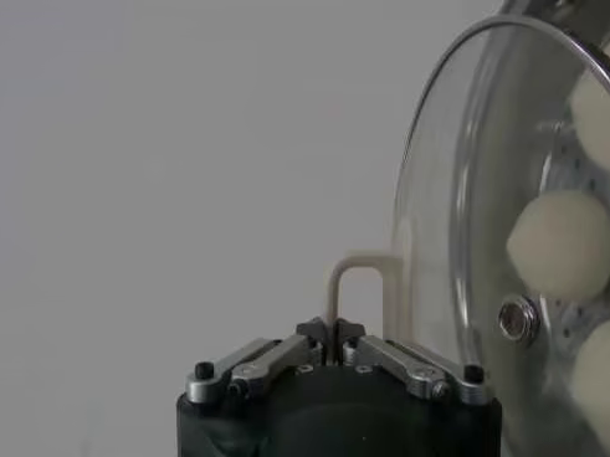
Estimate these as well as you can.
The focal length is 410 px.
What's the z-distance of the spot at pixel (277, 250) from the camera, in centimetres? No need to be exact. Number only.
51
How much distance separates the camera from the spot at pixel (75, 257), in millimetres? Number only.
533
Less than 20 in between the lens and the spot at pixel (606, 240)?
yes
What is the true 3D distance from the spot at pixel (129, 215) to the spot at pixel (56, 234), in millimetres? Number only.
102
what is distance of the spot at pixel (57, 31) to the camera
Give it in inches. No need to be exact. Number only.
21
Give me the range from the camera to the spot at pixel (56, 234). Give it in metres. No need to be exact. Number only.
0.53
